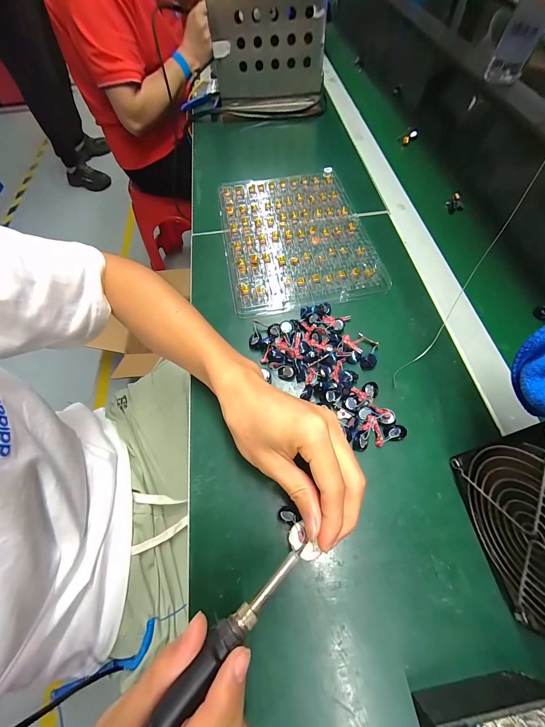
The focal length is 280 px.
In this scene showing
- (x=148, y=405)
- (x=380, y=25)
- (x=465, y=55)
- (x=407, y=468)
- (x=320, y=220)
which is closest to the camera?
(x=407, y=468)

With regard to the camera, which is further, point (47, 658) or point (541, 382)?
point (47, 658)

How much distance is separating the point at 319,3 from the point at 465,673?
33.58 inches

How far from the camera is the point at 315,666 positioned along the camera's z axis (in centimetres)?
19.9

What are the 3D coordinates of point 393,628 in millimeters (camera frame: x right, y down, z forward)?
(89, 195, 210)

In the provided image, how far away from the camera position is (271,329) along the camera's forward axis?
32.4cm

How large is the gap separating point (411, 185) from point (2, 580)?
3.478 ft

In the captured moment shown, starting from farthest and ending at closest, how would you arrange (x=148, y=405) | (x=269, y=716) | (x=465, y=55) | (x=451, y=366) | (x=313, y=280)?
(x=465, y=55)
(x=148, y=405)
(x=313, y=280)
(x=451, y=366)
(x=269, y=716)

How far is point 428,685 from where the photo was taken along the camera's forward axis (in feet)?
0.637

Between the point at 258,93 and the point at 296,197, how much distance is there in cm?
36.1

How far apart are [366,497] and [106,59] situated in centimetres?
97.4

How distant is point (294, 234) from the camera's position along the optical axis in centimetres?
40.5

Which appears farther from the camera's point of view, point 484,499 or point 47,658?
point 47,658

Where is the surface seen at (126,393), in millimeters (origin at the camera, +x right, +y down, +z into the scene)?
(-277, 57, 539)

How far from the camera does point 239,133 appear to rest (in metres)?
0.589

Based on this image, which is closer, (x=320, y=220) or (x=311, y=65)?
(x=320, y=220)

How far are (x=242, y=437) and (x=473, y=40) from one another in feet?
5.608

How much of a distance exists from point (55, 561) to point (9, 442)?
14.9 cm

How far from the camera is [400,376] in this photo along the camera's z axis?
0.987 ft

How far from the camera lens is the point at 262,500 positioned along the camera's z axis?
254mm

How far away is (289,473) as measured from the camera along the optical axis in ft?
0.678

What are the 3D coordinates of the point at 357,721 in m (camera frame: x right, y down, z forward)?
(0.056, 0.236, 0.187)

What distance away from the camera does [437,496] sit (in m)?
0.248
